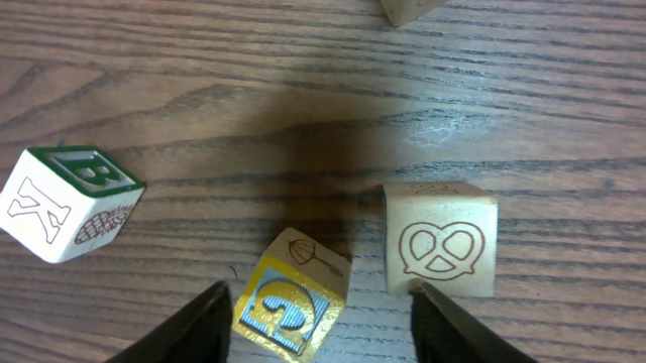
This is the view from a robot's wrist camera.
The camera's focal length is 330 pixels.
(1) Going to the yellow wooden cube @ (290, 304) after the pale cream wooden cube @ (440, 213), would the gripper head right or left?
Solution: left
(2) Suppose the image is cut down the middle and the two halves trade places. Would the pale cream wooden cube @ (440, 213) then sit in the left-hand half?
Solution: yes
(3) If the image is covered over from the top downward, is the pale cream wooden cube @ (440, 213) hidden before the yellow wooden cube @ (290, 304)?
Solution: yes
